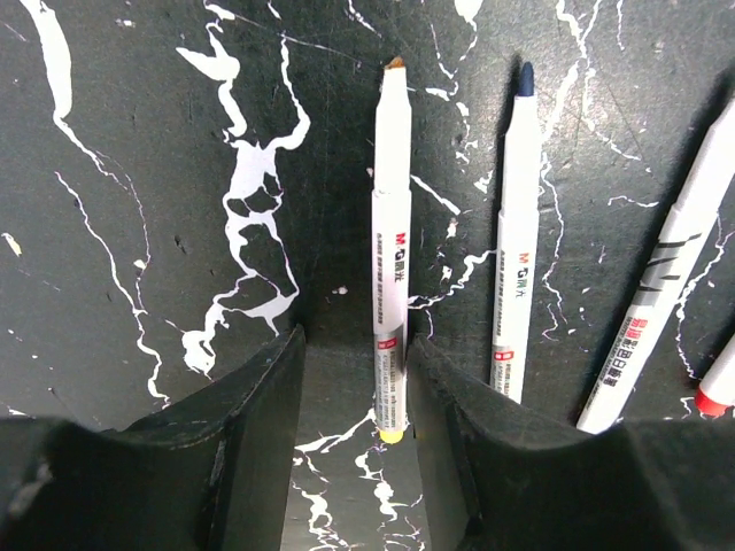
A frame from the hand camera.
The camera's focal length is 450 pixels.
Measure the point at [467, 77] to the point at [172, 142], straight line. (Unit: centimetres) Number only.
=> 7.3
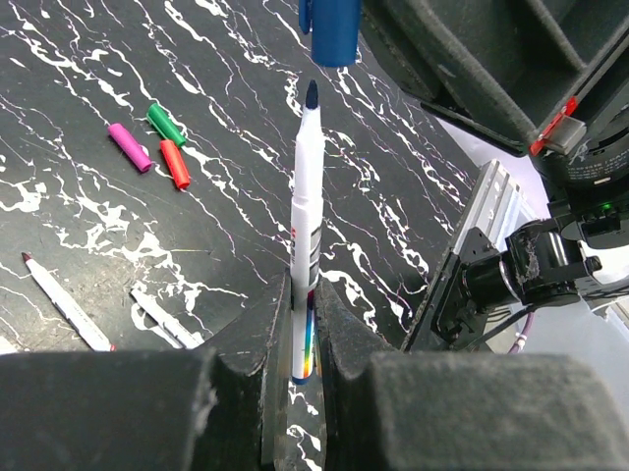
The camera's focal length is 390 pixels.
Measure the point at [576, 317] to the point at [193, 176], straight line. (Unit: centimetres) Number only.
=> 65.5
